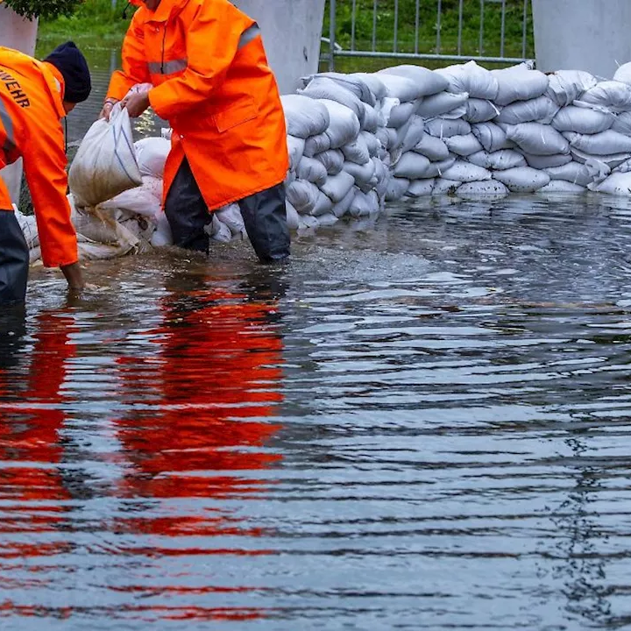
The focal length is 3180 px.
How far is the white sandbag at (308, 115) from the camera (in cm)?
1378.1
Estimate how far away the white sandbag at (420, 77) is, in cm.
1612.5
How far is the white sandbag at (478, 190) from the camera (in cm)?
1715.6
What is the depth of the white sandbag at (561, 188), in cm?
1756.2
